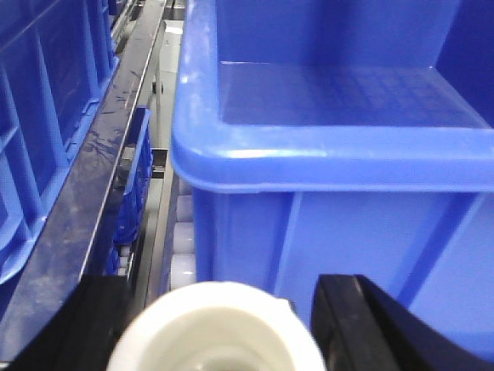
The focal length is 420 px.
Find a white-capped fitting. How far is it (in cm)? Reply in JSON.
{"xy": [206, 331], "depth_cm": 9.7}
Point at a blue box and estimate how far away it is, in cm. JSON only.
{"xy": [332, 145], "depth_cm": 14.2}
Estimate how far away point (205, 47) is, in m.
0.20
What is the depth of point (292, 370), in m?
0.09
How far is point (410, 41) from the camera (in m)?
0.55
